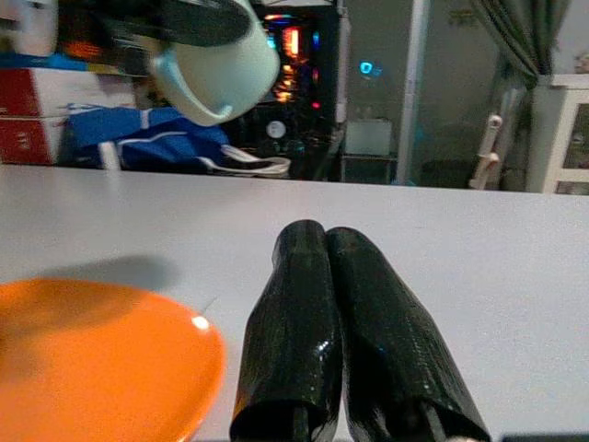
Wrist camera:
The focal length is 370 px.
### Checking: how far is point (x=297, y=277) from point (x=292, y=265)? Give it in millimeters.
It's about 4 millimeters.

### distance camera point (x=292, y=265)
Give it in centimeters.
7.3 centimeters, roughly.

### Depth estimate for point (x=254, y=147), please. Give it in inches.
It's roughly 34.2 inches from the lens.

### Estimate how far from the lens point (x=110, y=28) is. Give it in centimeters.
Around 19.8 centimeters.

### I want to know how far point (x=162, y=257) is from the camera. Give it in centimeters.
It's roughly 38.0 centimeters from the lens.

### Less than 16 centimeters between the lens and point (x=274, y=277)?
yes

